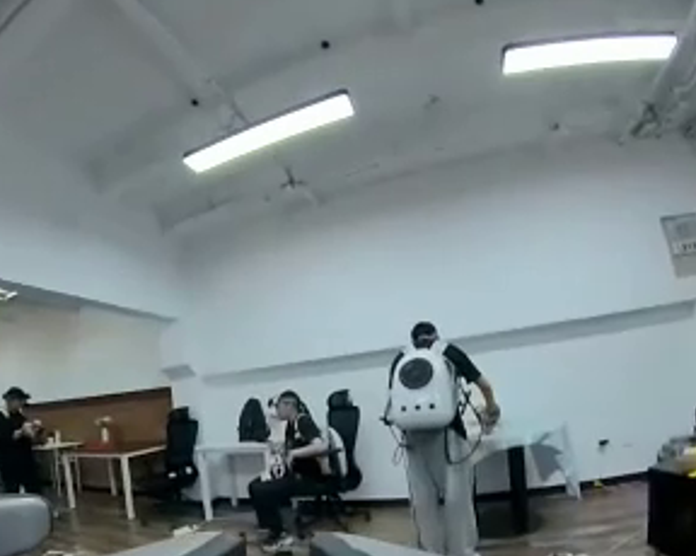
the surface at (3, 274) camera range (m)	2.0
the surface at (554, 315) depth (m)	3.2
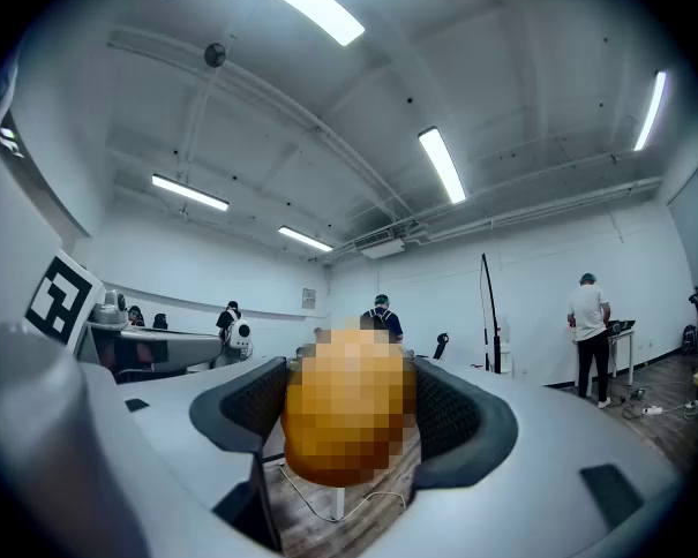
the surface at (245, 206) camera range (m)	3.2
the surface at (466, 293) depth (m)	3.1
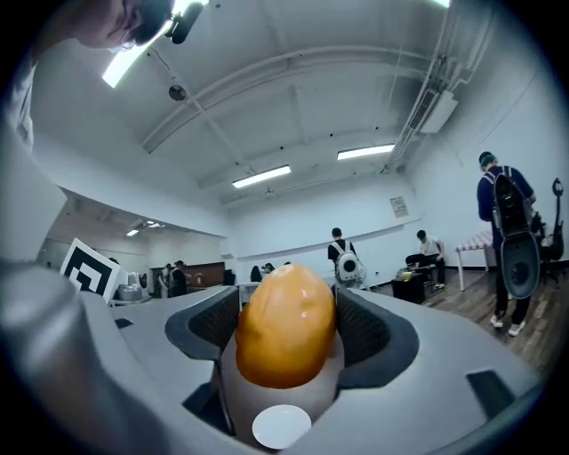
the surface at (168, 187) camera range (m)	2.3
the surface at (376, 187) depth (m)	3.6
